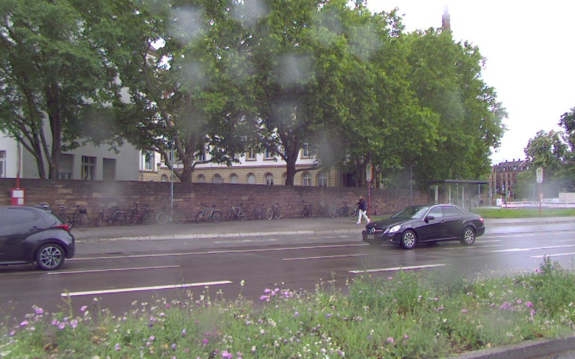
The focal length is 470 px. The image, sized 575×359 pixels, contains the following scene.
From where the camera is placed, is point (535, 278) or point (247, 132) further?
point (247, 132)

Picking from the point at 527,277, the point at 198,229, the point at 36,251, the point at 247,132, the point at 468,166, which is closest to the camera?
the point at 527,277

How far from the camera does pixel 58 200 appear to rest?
839 inches

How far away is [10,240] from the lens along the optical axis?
32.7 ft

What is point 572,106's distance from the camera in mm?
50353

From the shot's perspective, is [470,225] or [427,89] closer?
[470,225]

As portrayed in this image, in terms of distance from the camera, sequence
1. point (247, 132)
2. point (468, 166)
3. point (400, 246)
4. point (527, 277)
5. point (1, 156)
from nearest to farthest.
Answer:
point (527, 277) → point (400, 246) → point (1, 156) → point (247, 132) → point (468, 166)

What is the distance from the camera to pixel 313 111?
24717 millimetres

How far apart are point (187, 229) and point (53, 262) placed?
999cm

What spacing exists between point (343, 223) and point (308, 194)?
31.8 feet

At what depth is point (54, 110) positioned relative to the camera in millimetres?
20250

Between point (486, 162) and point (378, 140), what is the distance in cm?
3333

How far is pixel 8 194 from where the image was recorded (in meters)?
19.7

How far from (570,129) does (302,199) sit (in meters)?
33.2

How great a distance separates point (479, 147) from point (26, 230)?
55330mm

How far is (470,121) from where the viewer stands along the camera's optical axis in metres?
43.8

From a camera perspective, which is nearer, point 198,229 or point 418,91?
point 198,229

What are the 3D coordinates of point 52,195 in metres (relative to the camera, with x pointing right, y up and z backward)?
(-11.01, -0.71, -21.13)

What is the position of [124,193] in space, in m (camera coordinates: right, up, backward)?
(-8.40, -0.71, -23.45)

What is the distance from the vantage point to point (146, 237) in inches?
728

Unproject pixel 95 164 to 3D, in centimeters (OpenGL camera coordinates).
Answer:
(-1385, 104, -3271)

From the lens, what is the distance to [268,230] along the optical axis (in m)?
21.4

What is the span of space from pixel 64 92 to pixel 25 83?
8.60 feet
